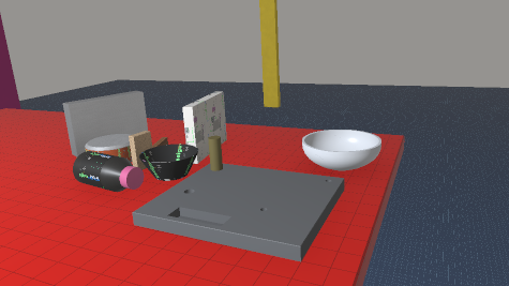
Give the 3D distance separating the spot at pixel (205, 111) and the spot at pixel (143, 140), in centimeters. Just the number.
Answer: 11
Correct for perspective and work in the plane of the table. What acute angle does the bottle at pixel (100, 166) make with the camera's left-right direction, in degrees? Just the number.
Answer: 32
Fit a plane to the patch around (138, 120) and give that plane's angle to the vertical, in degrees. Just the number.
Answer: 0
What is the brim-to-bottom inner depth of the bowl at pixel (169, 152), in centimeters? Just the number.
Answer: 3
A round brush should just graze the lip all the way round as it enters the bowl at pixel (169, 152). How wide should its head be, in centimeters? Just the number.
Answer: 8
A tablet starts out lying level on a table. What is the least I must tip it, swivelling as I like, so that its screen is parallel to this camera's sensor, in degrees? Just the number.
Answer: 73
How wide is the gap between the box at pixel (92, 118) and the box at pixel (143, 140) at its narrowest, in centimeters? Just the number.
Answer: 13
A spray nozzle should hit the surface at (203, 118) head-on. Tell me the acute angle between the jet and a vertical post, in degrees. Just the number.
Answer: 90
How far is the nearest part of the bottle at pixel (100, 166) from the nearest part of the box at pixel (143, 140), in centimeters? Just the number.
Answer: 4
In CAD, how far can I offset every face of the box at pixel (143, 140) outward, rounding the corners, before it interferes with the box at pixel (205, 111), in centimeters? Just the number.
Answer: 5
